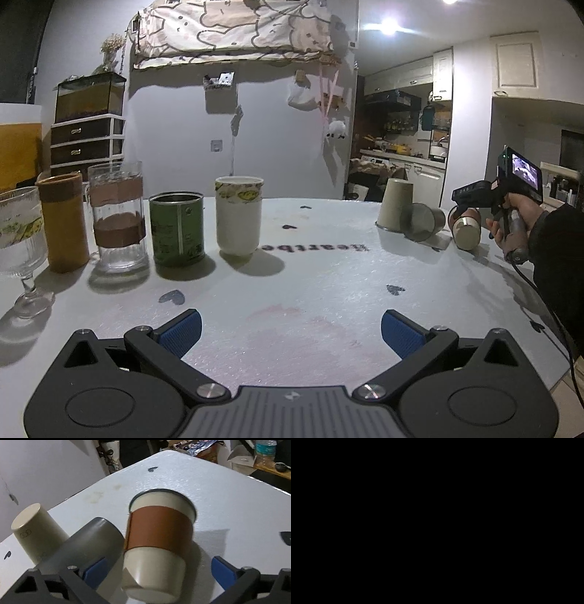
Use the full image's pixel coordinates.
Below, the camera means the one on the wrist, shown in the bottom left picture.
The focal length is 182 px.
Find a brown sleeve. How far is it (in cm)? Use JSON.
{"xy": [157, 539], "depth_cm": 15.6}
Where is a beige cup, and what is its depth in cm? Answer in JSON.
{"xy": [35, 532], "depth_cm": 18.1}
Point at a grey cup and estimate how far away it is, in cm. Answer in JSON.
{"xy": [94, 537], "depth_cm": 19.1}
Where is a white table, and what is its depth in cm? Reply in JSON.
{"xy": [243, 510], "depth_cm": 25.0}
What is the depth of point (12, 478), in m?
0.742
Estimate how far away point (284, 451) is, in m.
1.075
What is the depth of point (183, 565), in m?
0.159
